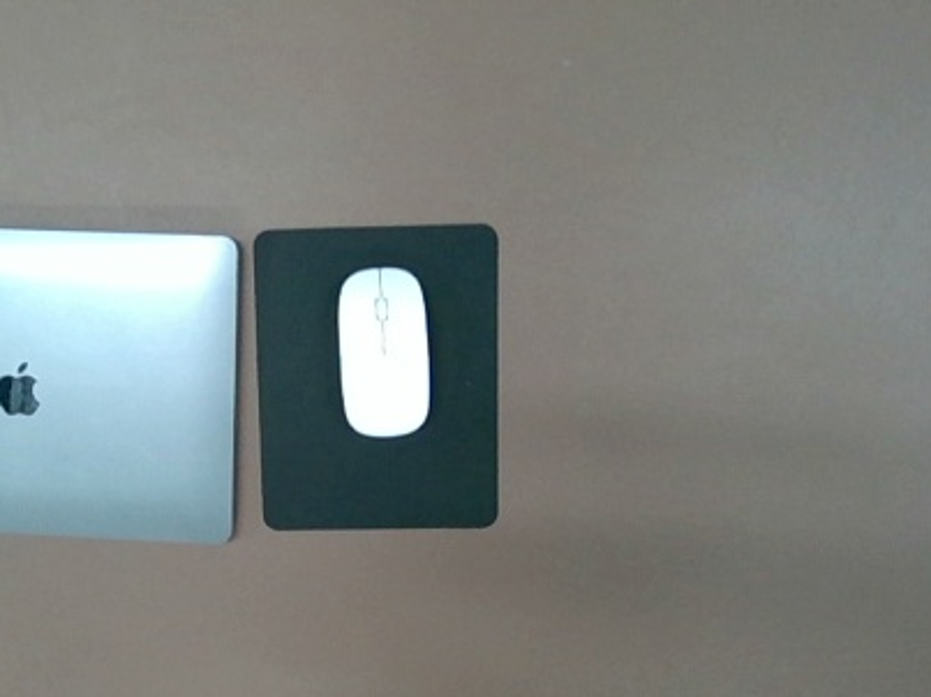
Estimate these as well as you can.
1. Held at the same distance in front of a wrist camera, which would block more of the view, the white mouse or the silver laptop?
The silver laptop
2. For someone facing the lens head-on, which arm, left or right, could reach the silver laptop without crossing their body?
Right
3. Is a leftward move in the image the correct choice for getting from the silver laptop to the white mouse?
No
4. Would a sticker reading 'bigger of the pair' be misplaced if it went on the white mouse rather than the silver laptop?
Yes
